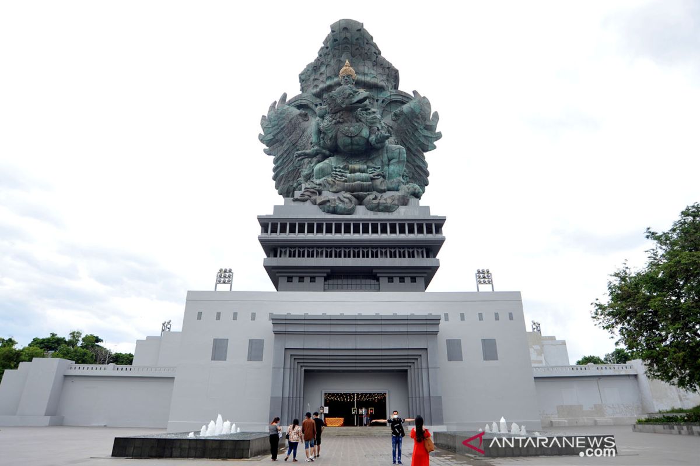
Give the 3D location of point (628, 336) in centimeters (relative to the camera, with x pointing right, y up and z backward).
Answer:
(1720, -643, -2484)

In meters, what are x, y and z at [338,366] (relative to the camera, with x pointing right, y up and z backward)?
(-0.90, -10.53, -31.78)

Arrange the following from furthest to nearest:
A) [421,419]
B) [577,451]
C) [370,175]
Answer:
[370,175] > [577,451] > [421,419]

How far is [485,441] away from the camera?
49.6 ft

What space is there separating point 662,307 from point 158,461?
84.1 ft

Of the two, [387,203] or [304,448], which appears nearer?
[304,448]

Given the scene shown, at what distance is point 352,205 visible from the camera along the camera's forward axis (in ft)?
166

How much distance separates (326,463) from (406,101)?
57227 mm

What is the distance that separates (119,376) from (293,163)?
114 ft

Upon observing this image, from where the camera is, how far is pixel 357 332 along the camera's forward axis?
31234 millimetres

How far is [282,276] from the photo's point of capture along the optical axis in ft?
160

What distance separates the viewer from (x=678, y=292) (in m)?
22.9

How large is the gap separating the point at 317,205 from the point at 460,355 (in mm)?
26125

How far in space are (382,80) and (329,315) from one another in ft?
149

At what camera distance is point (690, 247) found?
75.6 ft

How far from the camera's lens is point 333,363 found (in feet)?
104

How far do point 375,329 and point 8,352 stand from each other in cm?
5594

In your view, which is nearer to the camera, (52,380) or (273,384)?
(273,384)

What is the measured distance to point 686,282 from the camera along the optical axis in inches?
870

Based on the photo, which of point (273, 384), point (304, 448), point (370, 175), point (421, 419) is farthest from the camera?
point (370, 175)

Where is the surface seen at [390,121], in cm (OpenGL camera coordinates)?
(608, 1675, -6034)

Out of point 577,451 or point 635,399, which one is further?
point 635,399

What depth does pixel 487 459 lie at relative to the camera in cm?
1434
